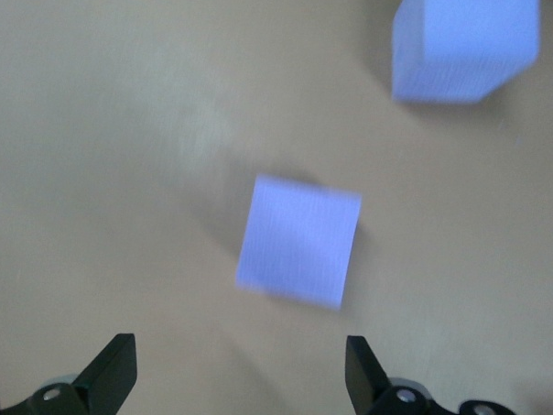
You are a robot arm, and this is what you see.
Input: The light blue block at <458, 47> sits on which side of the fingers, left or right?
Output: right
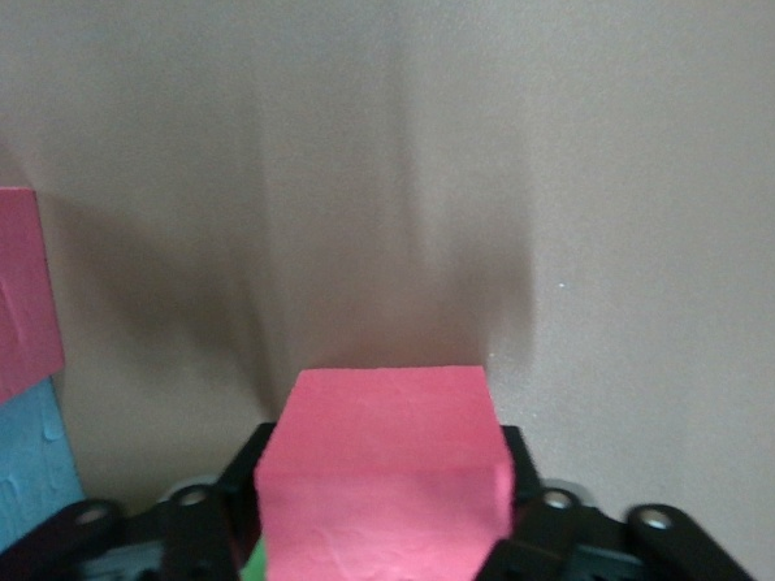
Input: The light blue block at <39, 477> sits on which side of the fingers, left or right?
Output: left
